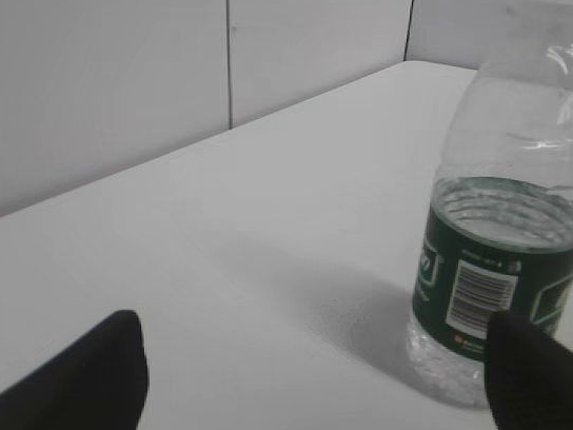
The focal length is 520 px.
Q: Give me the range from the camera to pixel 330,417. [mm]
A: 211
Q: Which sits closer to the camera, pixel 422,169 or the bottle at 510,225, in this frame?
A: bottle at 510,225
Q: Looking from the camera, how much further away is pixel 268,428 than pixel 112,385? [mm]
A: 103
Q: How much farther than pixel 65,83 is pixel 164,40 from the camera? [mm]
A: 59
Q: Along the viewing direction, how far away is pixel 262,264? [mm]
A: 303
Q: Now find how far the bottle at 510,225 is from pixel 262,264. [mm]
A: 148
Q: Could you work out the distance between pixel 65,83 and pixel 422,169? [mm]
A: 275
